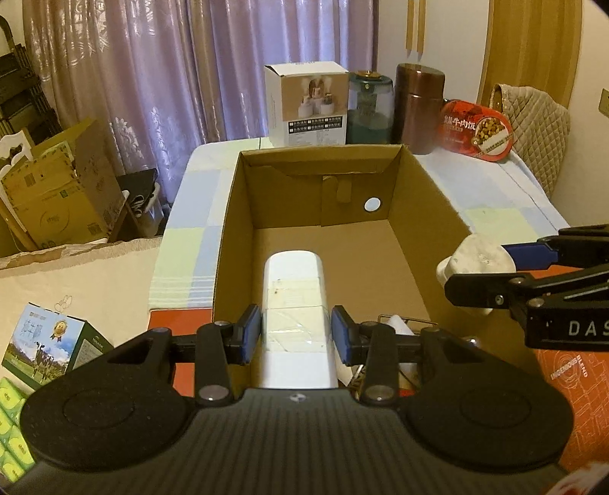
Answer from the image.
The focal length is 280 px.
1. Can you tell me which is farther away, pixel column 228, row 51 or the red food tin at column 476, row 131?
pixel column 228, row 51
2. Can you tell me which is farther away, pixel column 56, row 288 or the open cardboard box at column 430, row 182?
pixel column 56, row 288
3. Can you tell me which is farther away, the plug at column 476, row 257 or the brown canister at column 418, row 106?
the brown canister
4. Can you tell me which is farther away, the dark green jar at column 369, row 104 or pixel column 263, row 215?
the dark green jar at column 369, row 104
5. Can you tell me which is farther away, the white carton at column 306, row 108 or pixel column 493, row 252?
the white carton at column 306, row 108
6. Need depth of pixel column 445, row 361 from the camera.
68 mm
